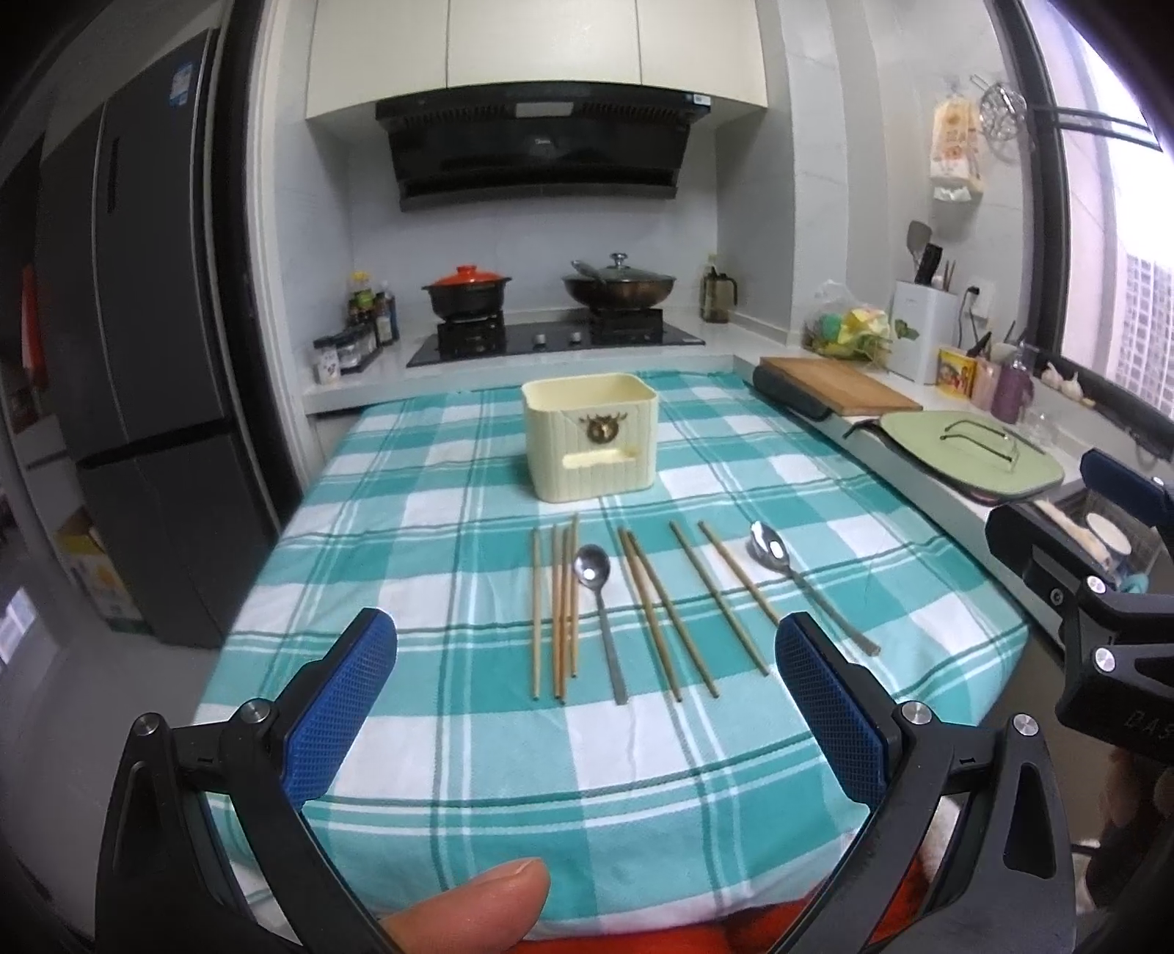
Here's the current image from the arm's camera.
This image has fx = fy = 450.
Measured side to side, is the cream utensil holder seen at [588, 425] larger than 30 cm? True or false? false
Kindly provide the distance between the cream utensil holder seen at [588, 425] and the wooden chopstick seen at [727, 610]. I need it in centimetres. The Euclidean distance from the cream utensil holder seen at [588, 425] to the wooden chopstick seen at [727, 610] measures 26.2 cm.
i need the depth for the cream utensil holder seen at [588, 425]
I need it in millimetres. Along the camera's viewing axis, the cream utensil holder seen at [588, 425] is 528 mm out.
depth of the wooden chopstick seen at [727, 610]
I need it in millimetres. Looking through the camera, the wooden chopstick seen at [727, 610] is about 392 mm away.
